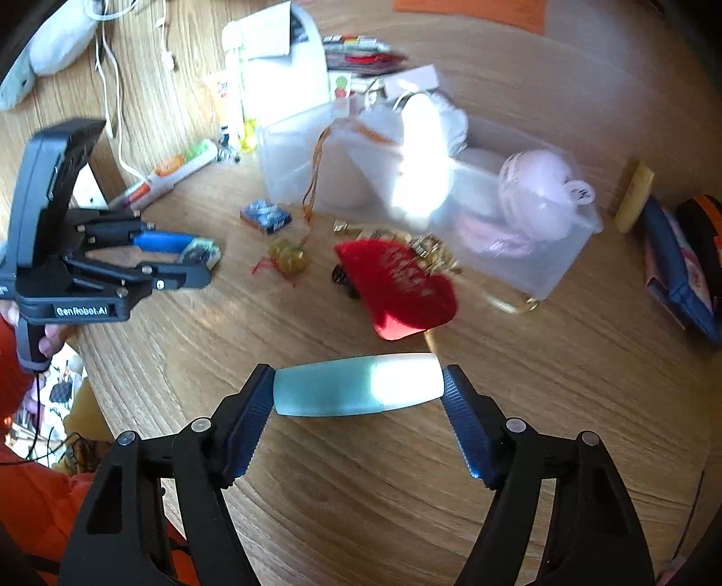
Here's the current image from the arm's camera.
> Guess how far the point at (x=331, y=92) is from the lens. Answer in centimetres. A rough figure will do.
28 centimetres.
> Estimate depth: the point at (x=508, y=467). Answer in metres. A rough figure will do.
0.06 metres.
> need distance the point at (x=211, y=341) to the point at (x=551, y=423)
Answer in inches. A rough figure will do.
8 inches.
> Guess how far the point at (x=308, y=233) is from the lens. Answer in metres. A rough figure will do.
0.22 metres.
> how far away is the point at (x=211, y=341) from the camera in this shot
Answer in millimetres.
156 millimetres.
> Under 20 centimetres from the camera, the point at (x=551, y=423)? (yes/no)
Yes.
